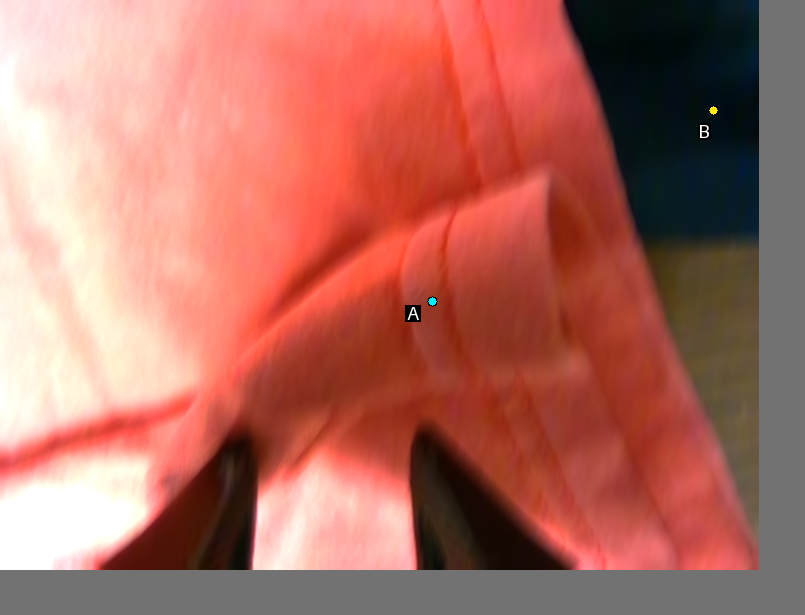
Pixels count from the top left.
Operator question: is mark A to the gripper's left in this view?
nope
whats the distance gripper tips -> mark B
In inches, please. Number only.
3.6
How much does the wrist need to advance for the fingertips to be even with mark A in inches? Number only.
0.2
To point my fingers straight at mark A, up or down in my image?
up
